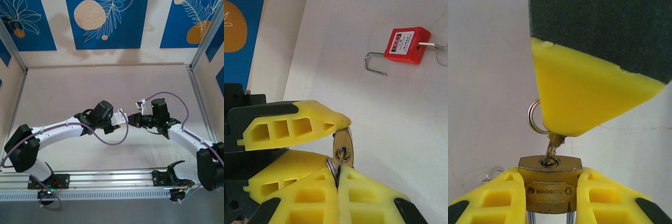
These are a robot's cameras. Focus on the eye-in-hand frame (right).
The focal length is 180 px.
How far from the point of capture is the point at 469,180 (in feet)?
0.750

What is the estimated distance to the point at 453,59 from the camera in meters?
0.294

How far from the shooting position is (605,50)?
44mm

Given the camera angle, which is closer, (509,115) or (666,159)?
(666,159)

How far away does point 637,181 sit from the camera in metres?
0.189

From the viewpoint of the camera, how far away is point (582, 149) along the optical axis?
209 mm

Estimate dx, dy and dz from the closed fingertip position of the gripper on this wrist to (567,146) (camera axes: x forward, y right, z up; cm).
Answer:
(12.0, 1.2, -0.5)

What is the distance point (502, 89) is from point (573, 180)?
203mm

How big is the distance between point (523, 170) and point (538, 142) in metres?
0.140

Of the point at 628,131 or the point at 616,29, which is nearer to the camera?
the point at 616,29

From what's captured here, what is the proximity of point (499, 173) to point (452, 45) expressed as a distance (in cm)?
23.4

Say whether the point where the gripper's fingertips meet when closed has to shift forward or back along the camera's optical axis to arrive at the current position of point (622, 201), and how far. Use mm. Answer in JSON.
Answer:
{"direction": "back", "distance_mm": 30}

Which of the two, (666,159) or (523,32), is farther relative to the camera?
(523,32)

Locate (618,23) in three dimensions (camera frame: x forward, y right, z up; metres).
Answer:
(0.042, 0.013, 0.020)

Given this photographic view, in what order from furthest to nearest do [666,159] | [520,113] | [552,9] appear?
[520,113] → [666,159] → [552,9]

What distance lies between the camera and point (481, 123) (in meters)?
0.247

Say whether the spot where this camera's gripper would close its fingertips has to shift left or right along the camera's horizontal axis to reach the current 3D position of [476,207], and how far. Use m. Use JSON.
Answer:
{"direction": "left", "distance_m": 0.023}

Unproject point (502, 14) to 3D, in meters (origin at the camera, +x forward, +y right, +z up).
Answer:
(0.296, -0.095, 0.161)

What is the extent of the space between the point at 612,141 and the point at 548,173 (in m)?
0.138

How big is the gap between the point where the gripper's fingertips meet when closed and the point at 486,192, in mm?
36

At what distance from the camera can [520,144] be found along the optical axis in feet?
0.744

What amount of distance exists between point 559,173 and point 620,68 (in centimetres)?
5.4

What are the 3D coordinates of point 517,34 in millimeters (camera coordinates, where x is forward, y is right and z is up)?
(276, -65, 118)

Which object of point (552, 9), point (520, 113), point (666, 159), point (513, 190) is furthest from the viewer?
point (520, 113)

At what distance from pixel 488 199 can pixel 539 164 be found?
2.7 cm

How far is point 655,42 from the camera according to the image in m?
0.043

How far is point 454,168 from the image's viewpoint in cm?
23.8
